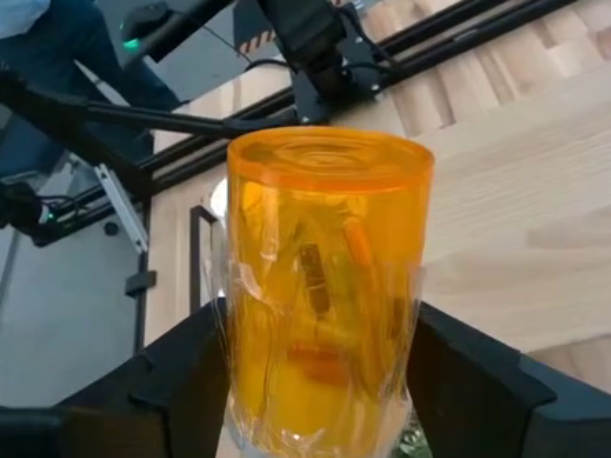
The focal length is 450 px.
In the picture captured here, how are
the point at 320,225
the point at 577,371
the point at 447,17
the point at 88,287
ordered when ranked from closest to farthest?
the point at 320,225
the point at 577,371
the point at 447,17
the point at 88,287

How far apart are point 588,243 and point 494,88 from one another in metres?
0.315

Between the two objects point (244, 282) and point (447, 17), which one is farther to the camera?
point (447, 17)

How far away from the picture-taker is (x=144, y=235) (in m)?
0.712

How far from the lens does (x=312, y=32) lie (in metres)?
0.552

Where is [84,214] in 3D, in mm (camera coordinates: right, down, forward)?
(-408, -27, 804)

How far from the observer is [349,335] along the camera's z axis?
8.3 cm

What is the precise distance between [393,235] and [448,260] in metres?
0.280

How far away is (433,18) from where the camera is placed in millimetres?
637

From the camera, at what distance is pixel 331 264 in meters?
0.079

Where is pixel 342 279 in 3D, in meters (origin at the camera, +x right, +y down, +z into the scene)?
(0.006, 0.009, 0.080)

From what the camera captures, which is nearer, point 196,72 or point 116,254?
point 116,254

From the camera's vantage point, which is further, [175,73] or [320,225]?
[175,73]

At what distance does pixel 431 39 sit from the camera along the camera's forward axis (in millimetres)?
637

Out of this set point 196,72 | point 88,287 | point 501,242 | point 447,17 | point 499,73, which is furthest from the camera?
point 196,72

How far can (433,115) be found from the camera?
58.6cm

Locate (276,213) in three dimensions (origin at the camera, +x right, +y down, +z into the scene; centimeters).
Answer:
(-0.5, -0.3, 7.9)

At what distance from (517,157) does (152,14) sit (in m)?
0.792

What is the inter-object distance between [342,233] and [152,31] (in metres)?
0.948

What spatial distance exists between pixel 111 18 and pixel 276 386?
1.133 meters

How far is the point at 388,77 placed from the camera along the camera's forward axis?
24.83 inches

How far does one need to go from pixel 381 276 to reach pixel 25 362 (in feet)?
7.708

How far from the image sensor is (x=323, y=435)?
0.087m
